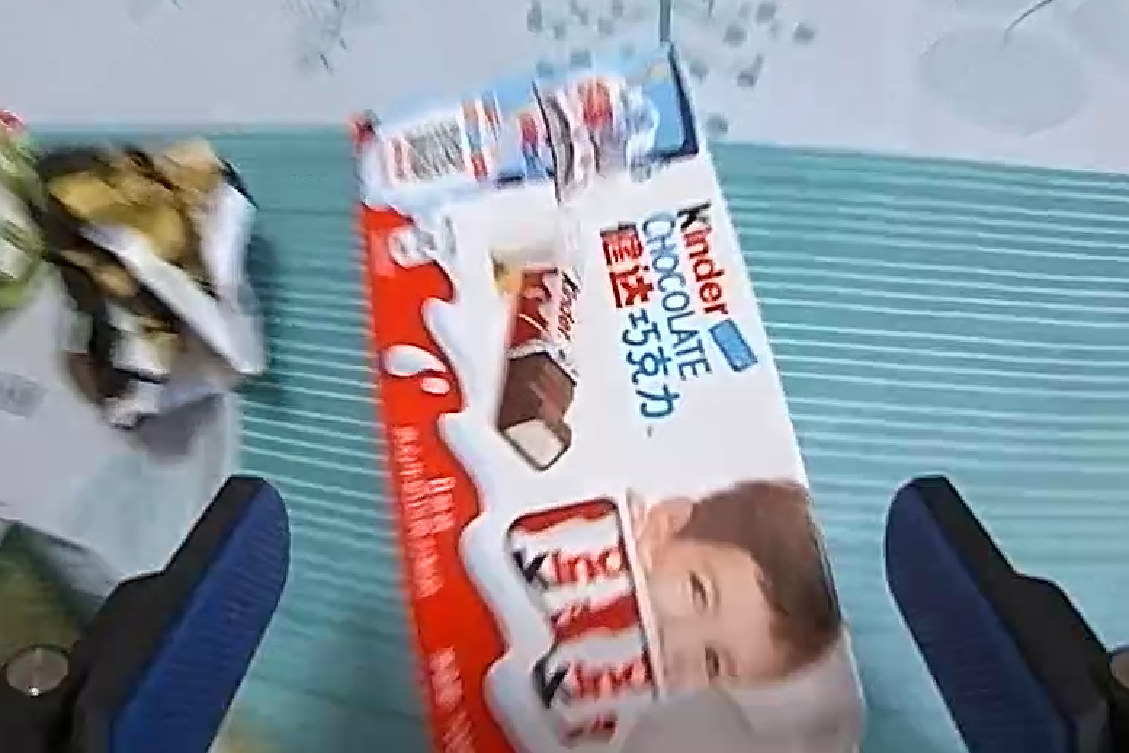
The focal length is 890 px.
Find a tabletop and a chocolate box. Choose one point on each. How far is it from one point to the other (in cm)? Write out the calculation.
Tabletop: at (945, 263), depth ≈ 19.1 cm
Chocolate box: at (596, 452), depth ≈ 17.2 cm
Difference across the image ≈ 8.8 cm
Depth difference = 19.1 - 17.2 = 1.9 cm
Distance = sqrt(difference across the image^2 + depth difference^2) = sqrt(8.8^2 + 1.9^2) = 9.0 cm
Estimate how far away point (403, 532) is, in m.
0.171
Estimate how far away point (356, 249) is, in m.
0.221
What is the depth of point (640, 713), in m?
0.150
